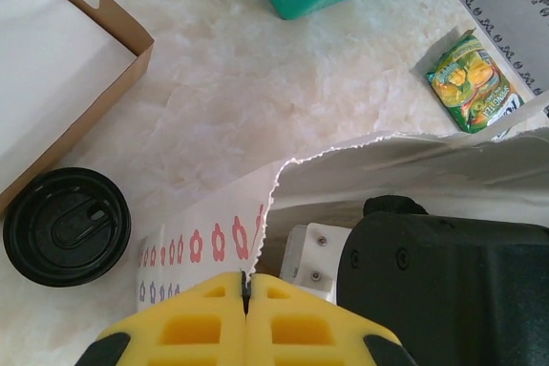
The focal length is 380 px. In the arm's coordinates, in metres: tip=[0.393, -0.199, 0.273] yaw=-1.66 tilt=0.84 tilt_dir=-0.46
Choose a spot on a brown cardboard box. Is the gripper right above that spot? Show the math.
Brown cardboard box: at (109, 15)
Going straight down, the gripper lands at: (136, 282)
Gap right in the image: about -0.047 m
Gap up in the image: about 0.226 m
Image right, in the arm's axes = (cos(yaw), sin(yaw)) = (cos(-1.66), sin(-1.66)) = (-0.089, -0.996)
Image up, in the arm's axes = (-sin(yaw), cos(yaw)) = (0.996, -0.089)
Move = gap right * image right + gap up * image up = -0.047 * (-0.089, -0.996) + 0.226 * (0.996, -0.089) = (0.229, 0.027) m
Goal = tip + move = (0.393, -0.199) + (0.229, 0.027) = (0.622, -0.172) m
Distance to move = sqrt(0.229^2 + 0.027^2) = 0.231 m
Lined up (within 0.02 m)? 0.231 >= 0.02, so no
